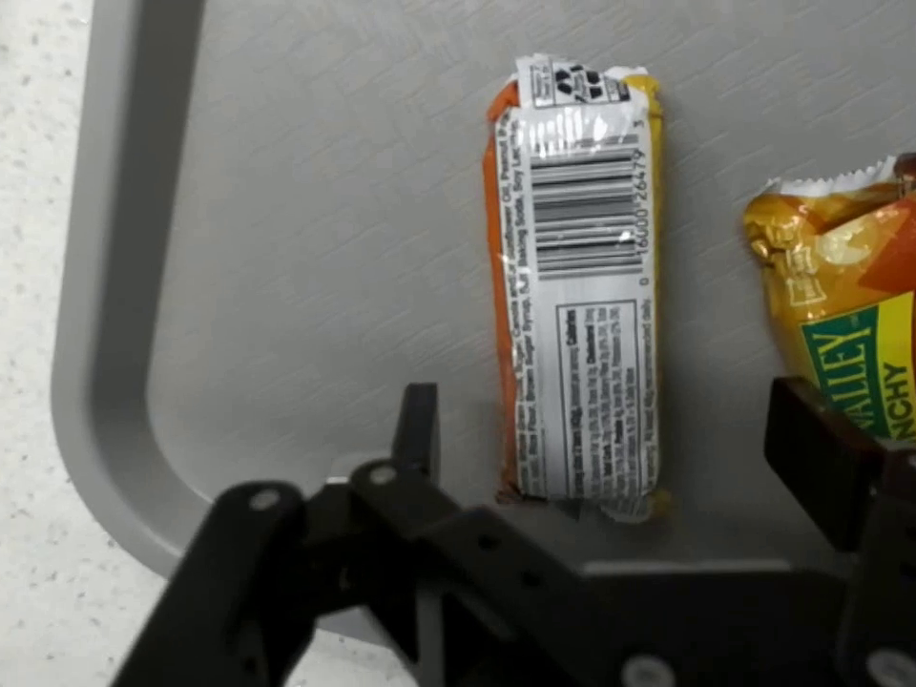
From this vantage point, how far off is the orange peanut butter granola bar near column 888, row 325 in cm?
Around 16cm.
Check the length of the white-backed bar near column 578, row 305. In cm, please.
Around 11cm.
With the gripper opened to 6.9cm, will the white-backed bar near column 578, row 305 fit between the fingers? Answer yes or no.
Yes.
